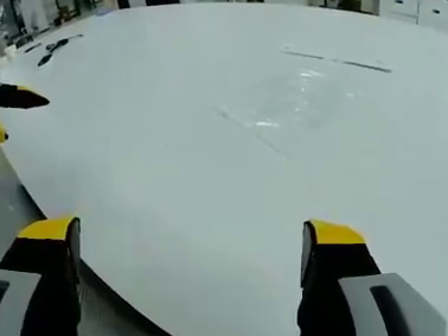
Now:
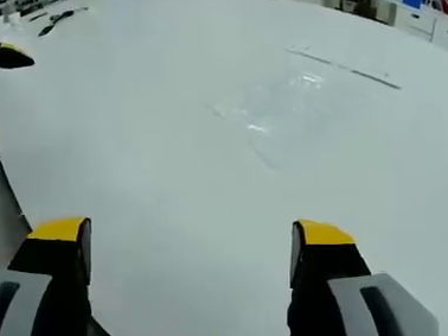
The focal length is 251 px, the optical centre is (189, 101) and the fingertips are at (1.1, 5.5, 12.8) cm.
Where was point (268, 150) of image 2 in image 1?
[276, 144]
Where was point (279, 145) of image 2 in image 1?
[285, 139]
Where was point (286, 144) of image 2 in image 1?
[293, 135]
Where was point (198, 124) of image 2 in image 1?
[208, 128]
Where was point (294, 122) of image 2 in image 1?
[297, 115]
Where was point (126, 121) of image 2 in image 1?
[141, 135]
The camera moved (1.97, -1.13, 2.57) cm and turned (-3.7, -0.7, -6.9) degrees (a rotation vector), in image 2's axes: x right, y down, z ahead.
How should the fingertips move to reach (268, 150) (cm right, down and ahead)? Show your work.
Same point in image 1: (276, 144)
Lens distortion: too large to triangulate
Depth by eye ~ 29.5 cm
Right of the camera ~ 9.7 cm
Down from the camera ~ 6.0 cm
From the fingertips = (right, down, depth) - fingertips = (9.7, 6.0, 29.5) - (1.1, 5.5, 12.8) = (8.6, 0.5, 16.7) cm
Between the fingers? no
